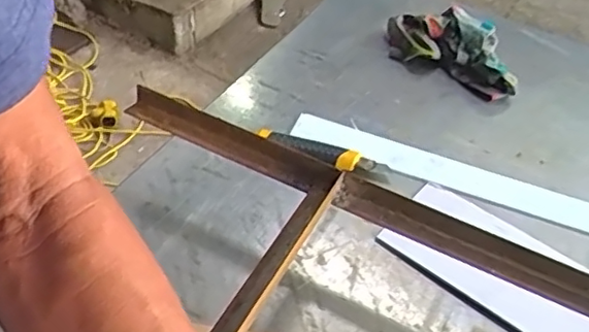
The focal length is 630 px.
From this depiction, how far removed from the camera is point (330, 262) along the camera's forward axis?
2.054 ft

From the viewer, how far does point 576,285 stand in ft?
1.752

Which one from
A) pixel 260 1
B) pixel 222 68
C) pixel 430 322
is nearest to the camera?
pixel 430 322

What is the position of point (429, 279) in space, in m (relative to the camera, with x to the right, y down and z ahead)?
(0.135, 0.114, 0.630)

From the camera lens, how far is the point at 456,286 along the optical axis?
0.620 meters

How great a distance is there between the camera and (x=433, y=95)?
2.985 feet

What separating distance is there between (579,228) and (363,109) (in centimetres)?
28.9

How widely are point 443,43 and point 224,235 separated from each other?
0.452m

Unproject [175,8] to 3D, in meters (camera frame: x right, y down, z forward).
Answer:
(-0.384, -0.509, 2.024)

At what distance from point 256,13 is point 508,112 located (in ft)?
5.636

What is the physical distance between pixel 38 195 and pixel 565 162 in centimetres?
68.5

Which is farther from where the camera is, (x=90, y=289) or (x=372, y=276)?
(x=372, y=276)

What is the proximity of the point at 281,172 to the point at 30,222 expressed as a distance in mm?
332

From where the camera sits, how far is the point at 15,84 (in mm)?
251

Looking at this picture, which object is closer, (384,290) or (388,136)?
(384,290)

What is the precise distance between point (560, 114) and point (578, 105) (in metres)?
0.026

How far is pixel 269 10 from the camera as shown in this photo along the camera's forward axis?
8.032 ft

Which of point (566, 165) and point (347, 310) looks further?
point (566, 165)

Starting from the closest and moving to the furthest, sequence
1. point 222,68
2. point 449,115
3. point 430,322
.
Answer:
point 430,322
point 449,115
point 222,68

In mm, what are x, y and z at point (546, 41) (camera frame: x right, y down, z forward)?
(418, -207, 1057)

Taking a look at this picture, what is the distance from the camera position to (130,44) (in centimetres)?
212.8

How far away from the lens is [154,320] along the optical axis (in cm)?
27.3

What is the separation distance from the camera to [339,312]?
599 millimetres
